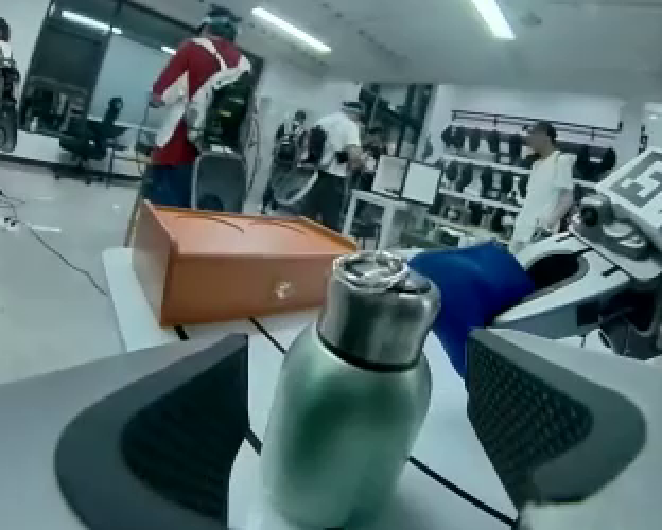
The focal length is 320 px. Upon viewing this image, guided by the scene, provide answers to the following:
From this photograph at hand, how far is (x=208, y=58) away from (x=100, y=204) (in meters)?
2.570

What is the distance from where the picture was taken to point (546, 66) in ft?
9.706

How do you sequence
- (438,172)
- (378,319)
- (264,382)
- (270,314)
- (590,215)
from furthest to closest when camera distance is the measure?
(438,172) > (270,314) > (264,382) > (590,215) > (378,319)

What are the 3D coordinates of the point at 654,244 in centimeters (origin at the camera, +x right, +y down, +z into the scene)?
(21.0, 0.2, 15.4)

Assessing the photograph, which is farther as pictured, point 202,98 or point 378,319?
point 202,98

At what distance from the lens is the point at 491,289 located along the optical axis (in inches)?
8.29

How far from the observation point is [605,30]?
6.004 ft

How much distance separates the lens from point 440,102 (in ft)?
14.725

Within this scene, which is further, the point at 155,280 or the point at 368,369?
the point at 155,280

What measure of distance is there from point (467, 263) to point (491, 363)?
0.147 metres

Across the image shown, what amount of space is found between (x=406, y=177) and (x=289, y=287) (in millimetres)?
3204

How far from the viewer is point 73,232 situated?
2223 millimetres

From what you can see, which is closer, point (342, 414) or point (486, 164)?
point (342, 414)

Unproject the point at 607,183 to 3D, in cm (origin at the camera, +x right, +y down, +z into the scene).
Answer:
(22.5, -5.3, 20.1)

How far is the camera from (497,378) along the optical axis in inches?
3.26

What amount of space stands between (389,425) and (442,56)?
4.865 metres

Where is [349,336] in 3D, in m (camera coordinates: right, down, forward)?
(0.007, 0.031, 0.141)

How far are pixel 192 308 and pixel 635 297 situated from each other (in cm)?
36.6

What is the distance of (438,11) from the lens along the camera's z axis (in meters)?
2.610

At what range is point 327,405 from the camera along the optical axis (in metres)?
0.142

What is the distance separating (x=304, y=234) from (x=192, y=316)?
21.6cm

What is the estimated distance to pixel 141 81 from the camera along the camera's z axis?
3.783m

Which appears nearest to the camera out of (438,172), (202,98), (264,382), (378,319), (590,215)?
(378,319)
